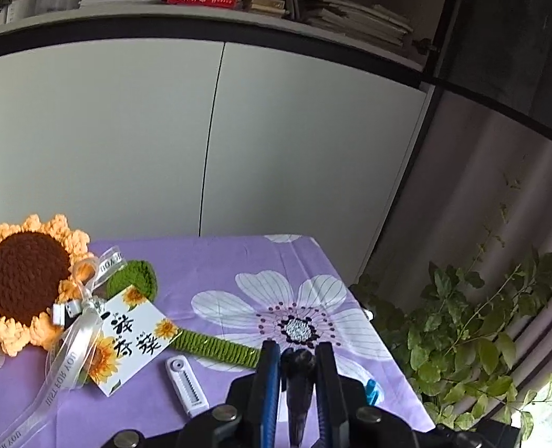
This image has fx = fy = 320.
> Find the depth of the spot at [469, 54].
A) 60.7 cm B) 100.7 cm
A
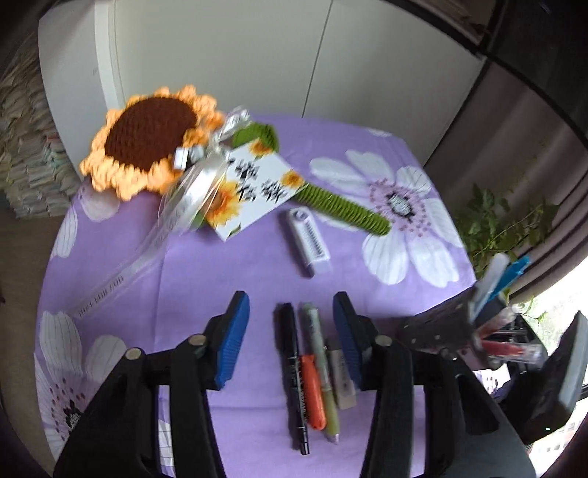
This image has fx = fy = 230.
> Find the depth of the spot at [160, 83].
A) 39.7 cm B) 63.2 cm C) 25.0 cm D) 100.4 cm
A
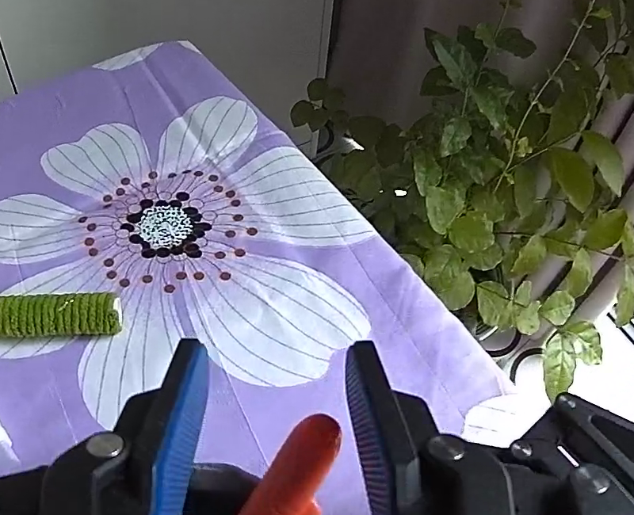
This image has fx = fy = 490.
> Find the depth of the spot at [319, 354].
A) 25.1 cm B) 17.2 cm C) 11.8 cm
A
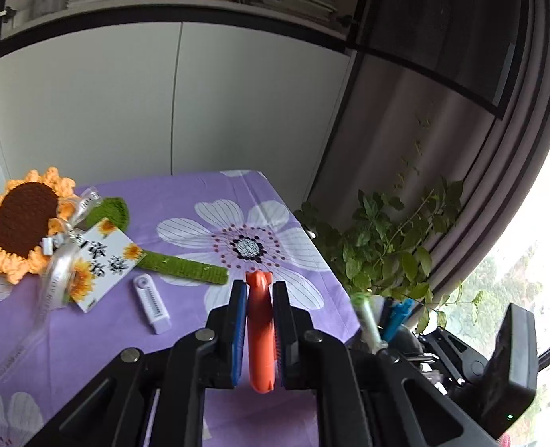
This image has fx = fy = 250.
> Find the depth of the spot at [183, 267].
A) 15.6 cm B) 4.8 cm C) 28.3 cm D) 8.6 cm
C
